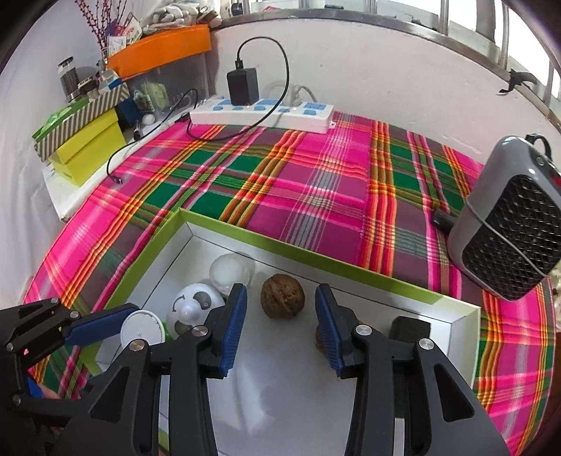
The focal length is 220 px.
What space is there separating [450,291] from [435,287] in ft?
0.055

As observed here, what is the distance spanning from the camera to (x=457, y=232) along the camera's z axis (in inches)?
5.35

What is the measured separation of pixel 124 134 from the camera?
382mm

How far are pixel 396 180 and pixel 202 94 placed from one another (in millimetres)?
493

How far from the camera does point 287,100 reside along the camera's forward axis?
302 mm

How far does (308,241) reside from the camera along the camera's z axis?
17.3 centimetres

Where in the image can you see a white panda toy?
(195, 307)

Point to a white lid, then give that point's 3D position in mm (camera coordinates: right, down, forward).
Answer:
(142, 330), at (-82, 57, 101)

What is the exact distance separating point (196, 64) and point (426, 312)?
1.987 ft

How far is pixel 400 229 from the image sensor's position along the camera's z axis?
0.588 feet

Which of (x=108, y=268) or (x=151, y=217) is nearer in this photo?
(x=108, y=268)

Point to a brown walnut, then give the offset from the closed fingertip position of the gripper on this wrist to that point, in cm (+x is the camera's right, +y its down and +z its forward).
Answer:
(282,301), offset (0.1, 0.3, -0.5)

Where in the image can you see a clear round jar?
(230, 272)

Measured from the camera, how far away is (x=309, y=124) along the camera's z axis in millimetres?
284

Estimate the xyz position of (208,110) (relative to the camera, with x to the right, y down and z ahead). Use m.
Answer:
(-0.126, -0.222, 0.324)

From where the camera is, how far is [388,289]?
121 mm

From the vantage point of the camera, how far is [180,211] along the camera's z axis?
158mm

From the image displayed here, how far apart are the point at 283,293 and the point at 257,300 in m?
0.029

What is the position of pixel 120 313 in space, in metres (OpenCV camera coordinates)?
(-0.099, 0.049, 0.102)

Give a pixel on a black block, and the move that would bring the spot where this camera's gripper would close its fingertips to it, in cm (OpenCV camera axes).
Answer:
[410, 328], offset (8.0, 2.1, -2.4)

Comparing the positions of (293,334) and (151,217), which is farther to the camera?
(151,217)

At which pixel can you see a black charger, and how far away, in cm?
(243, 86), 28.6 cm

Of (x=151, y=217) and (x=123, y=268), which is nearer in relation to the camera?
(x=123, y=268)
